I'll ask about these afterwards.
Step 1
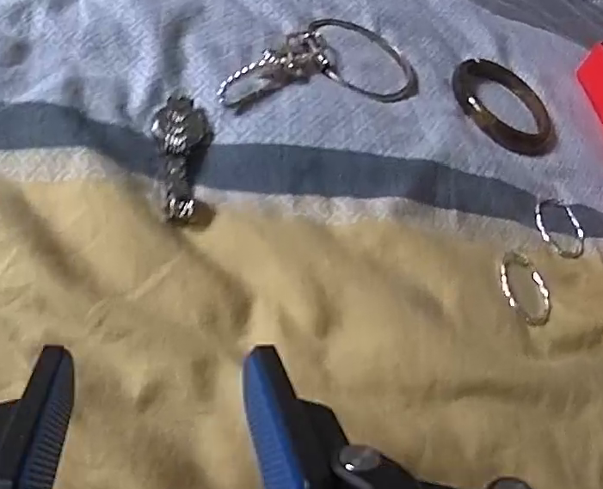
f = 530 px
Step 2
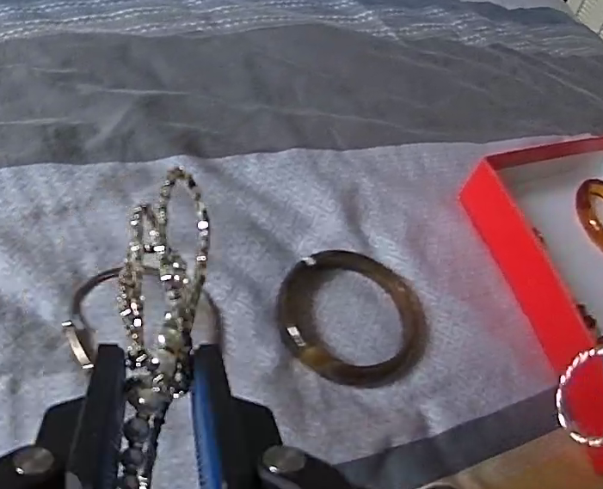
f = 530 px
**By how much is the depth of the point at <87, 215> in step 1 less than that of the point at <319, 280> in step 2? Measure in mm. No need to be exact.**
94 millimetres

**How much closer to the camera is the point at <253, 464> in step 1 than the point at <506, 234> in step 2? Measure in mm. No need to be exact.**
141 millimetres

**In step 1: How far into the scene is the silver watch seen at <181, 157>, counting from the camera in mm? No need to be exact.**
215 millimetres

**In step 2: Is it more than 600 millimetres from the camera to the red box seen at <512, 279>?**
no

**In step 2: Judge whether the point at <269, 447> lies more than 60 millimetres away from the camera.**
yes

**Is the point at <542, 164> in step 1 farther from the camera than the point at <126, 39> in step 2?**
no

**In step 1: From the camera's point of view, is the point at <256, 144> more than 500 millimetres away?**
no

